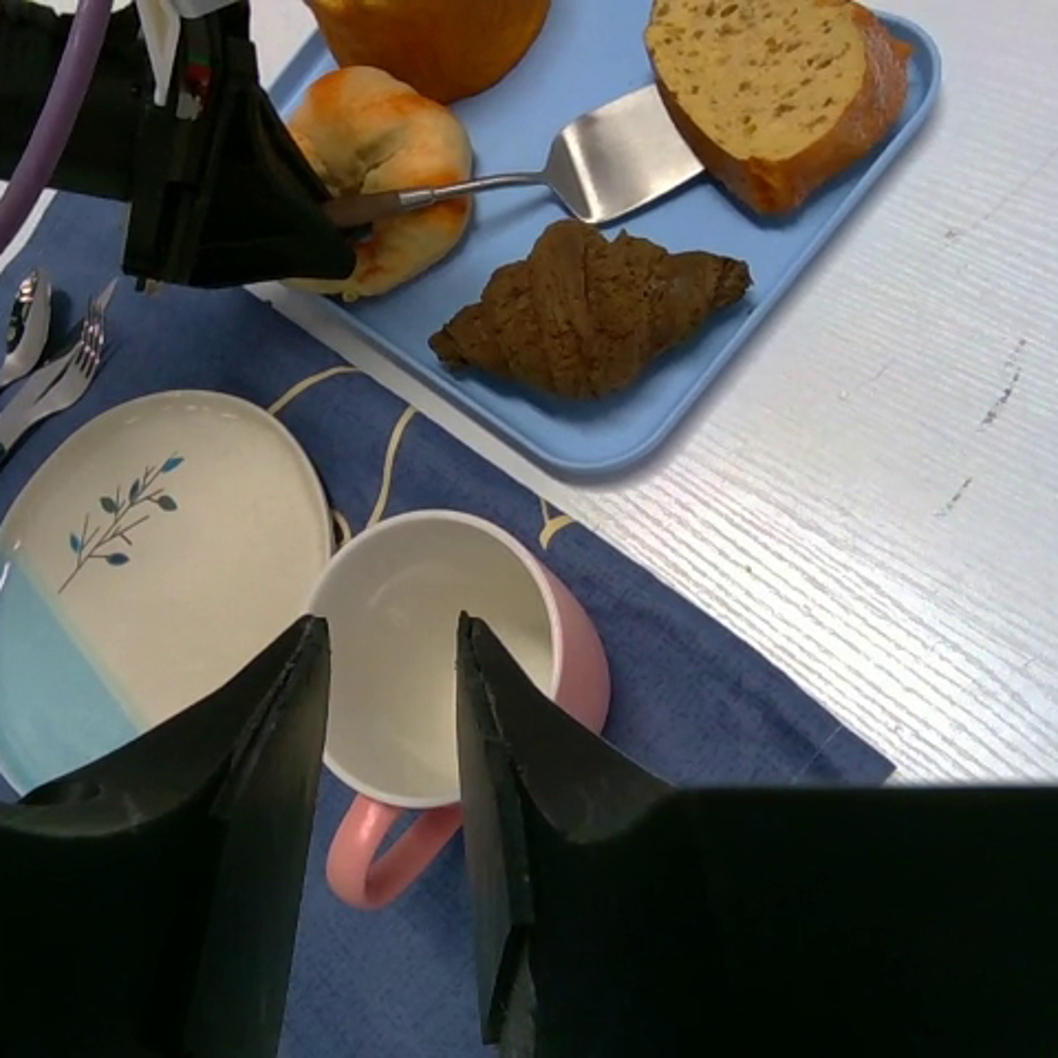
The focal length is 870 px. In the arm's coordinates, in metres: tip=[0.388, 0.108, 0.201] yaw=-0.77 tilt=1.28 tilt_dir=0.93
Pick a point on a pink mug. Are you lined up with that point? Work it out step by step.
Pink mug: pixel (578, 662)
Where the gripper would land if lowered straight down: (609, 759)
Gap right in the image: about 0.006 m, after correcting for the viewing angle (in raw pixels, the point is left of the landing spot)
Gap up in the image: about 0.020 m
Image right, in the arm's axes = (cos(yaw), sin(yaw)) = (cos(-0.77), sin(-0.77)) = (0.718, -0.696)
Image up, in the arm's axes = (-sin(yaw), cos(yaw)) = (0.696, 0.718)
Move = gap right * image right + gap up * image up = 0.006 * (0.718, -0.696) + 0.020 * (0.696, 0.718) = (0.018, 0.010) m
Target = tip + move = (0.388, 0.108) + (0.018, 0.010) = (0.406, 0.118) m
Distance to move = sqrt(0.018^2 + 0.010^2) = 0.021 m
Lined up (within 0.02 m)? 0.021 >= 0.02, so no
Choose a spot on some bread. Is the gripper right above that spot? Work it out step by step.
Bread: pixel (781, 78)
Where the gripper would land if lowered straight down: (609, 759)
Gap right in the image: about 0.092 m
Gap up in the image: about 0.247 m
Image right, in the arm's axes = (cos(yaw), sin(yaw)) = (cos(-0.77), sin(-0.77)) = (0.718, -0.696)
Image up, in the arm's axes = (-sin(yaw), cos(yaw)) = (0.696, 0.718)
Move = gap right * image right + gap up * image up = 0.092 * (0.718, -0.696) + 0.247 * (0.696, 0.718) = (0.238, 0.113) m
Target = tip + move = (0.388, 0.108) + (0.238, 0.113) = (0.626, 0.221) m
Distance to move = sqrt(0.238^2 + 0.113^2) = 0.263 m
Lined up (within 0.02 m)? 0.263 >= 0.02, so no
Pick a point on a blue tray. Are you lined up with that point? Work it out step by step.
Blue tray: pixel (693, 397)
Where the gripper would land if lowered straight down: (609, 759)
Gap right in the image: about 0.044 m
Gap up in the image: about 0.132 m
Image right, in the arm's axes = (cos(yaw), sin(yaw)) = (cos(-0.77), sin(-0.77)) = (0.718, -0.696)
Image up, in the arm's axes = (-sin(yaw), cos(yaw)) = (0.696, 0.718)
Move = gap right * image right + gap up * image up = 0.044 * (0.718, -0.696) + 0.132 * (0.696, 0.718) = (0.123, 0.064) m
Target = tip + move = (0.388, 0.108) + (0.123, 0.064) = (0.511, 0.172) m
Distance to move = sqrt(0.123^2 + 0.064^2) = 0.139 m
Lined up (within 0.02 m)? 0.139 >= 0.02, so no
